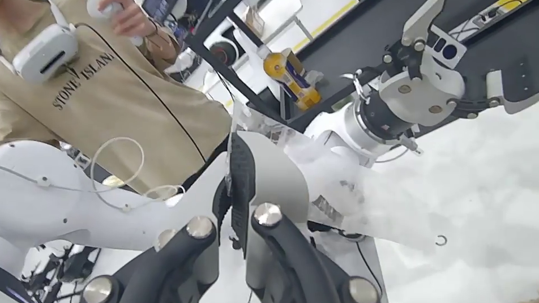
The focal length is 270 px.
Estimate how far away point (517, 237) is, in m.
0.363
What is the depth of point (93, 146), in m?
0.682
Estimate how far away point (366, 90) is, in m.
0.323
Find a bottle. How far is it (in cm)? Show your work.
Location: (277, 64)
Edges: (259, 47), (314, 104)
Apparent size = sqrt((314 - 259)^2 + (104 - 47)^2) = 79 px
Actual size ≈ 19.9 cm
Depth = focal length * actual size / apparent size = 270 * 19.9 / 79 = 68.0 cm
